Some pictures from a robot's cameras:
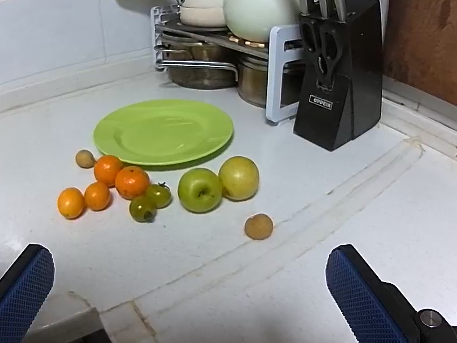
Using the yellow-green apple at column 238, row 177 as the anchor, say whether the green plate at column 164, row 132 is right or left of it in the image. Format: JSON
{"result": "left"}
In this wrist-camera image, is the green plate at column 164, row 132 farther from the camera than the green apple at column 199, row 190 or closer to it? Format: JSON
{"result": "farther"}
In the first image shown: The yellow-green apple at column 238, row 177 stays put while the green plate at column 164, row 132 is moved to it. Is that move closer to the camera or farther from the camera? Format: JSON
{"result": "closer"}
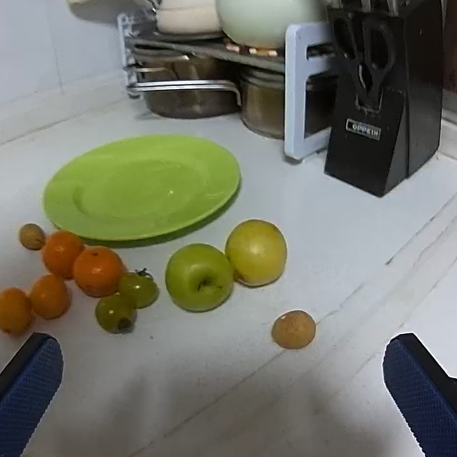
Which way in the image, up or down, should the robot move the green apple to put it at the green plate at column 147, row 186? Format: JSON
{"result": "up"}
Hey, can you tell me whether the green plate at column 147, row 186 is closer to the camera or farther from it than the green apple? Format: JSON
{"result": "farther"}
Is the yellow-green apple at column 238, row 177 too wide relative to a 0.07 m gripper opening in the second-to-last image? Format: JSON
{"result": false}
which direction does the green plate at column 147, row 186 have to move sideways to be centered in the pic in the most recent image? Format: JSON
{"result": "right"}
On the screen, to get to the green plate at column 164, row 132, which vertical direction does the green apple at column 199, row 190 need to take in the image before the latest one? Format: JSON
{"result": "up"}
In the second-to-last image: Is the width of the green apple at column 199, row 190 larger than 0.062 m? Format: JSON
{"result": false}
